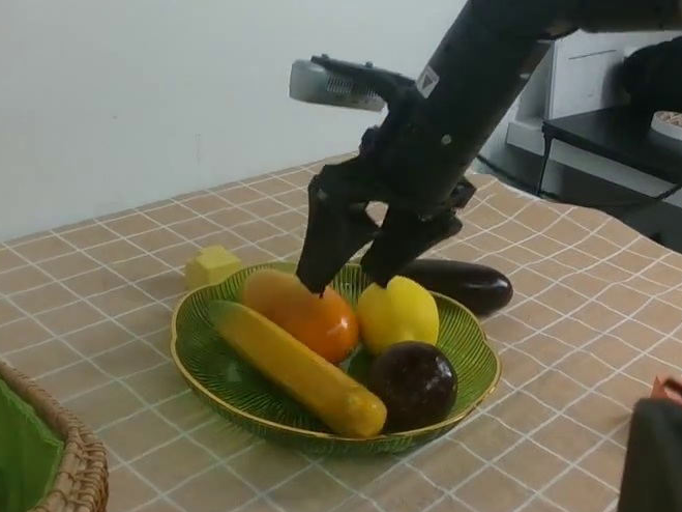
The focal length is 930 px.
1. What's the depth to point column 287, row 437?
~624 millimeters.
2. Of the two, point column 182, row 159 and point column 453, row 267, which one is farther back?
Point column 182, row 159.
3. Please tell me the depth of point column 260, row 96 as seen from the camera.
~1032 millimeters.
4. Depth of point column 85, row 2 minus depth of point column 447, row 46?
~299 millimeters.
